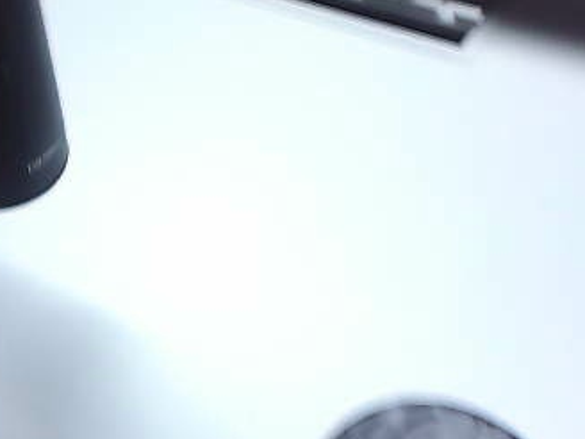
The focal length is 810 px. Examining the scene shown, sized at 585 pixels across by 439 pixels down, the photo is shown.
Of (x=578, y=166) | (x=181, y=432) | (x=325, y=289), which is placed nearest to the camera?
(x=181, y=432)

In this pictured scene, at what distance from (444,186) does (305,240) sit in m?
0.088

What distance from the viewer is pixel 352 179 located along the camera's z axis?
47.5 centimetres

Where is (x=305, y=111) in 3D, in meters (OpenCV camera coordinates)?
(0.009, -0.070, 0.520)

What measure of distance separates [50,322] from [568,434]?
24.7 cm

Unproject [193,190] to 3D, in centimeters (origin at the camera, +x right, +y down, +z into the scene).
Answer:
(-5.8, -1.7, 47.2)

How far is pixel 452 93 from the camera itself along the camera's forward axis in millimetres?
526

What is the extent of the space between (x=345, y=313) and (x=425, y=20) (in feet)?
0.881

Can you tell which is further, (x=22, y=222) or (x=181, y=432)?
(x=22, y=222)

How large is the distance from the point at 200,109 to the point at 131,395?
8.34 inches

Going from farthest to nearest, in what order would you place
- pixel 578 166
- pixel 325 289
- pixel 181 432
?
pixel 578 166 → pixel 325 289 → pixel 181 432

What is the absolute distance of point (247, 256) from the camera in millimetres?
435

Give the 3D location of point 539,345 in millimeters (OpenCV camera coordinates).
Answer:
(115, 58, 393)

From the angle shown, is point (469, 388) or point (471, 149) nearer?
point (469, 388)

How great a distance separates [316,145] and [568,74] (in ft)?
0.574

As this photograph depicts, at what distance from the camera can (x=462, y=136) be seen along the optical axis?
0.497 metres

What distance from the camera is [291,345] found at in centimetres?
39.5

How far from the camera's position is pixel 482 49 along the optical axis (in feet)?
1.836

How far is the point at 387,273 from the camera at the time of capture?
1.394 feet

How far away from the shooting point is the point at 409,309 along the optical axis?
409 mm

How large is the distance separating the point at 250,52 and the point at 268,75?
3.1 centimetres

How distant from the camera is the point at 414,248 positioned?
1.430 feet
